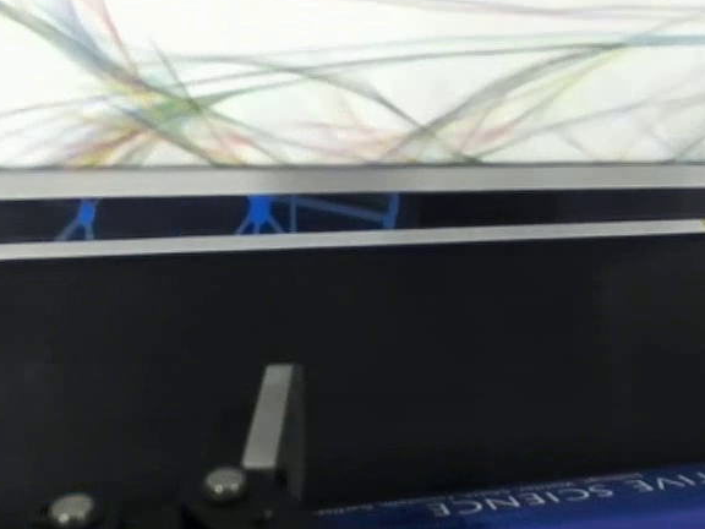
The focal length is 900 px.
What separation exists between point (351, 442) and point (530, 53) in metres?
0.12

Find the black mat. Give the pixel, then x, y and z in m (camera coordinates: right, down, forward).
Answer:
(513, 321), at (0.044, 0.016, 0.239)

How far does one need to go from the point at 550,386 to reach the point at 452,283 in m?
0.04

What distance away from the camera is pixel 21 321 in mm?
220

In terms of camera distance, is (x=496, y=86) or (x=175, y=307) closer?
(x=496, y=86)

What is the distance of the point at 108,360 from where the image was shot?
0.22 metres

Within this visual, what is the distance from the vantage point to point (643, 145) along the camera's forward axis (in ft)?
0.50

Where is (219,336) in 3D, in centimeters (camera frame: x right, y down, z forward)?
(-3.4, 1.8, 22.7)

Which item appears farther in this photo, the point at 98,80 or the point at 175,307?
the point at 175,307

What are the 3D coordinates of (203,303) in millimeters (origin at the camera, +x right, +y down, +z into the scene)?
(-38, 10, 227)

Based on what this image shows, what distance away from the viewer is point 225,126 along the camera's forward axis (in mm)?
143

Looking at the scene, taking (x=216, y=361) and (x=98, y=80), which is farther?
(x=216, y=361)

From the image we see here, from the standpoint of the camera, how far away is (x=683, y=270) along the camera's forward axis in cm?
24.8

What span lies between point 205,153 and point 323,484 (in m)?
0.12

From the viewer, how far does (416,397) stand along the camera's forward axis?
0.23 m

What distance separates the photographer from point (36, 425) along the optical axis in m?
0.22

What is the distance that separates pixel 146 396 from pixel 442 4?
126 millimetres

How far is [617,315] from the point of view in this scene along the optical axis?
244 mm
